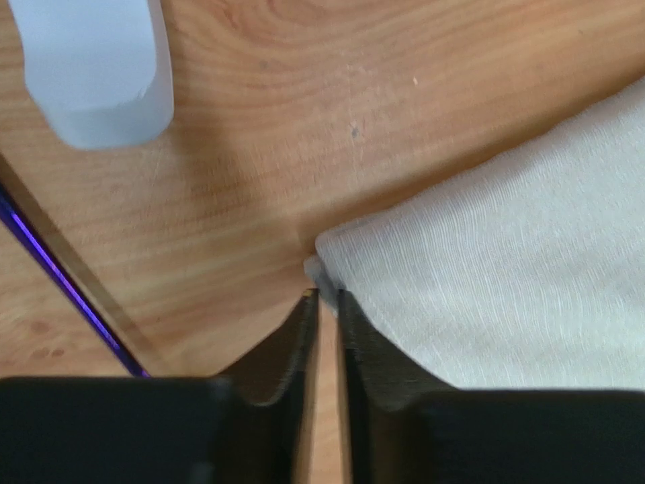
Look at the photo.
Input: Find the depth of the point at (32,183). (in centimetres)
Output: 12.8
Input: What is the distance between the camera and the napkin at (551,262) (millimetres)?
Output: 176
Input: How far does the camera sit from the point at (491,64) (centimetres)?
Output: 14.4
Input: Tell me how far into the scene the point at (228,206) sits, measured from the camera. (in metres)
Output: 0.144
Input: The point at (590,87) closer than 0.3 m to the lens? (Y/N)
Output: Y
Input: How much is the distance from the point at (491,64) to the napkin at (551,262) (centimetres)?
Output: 8.4
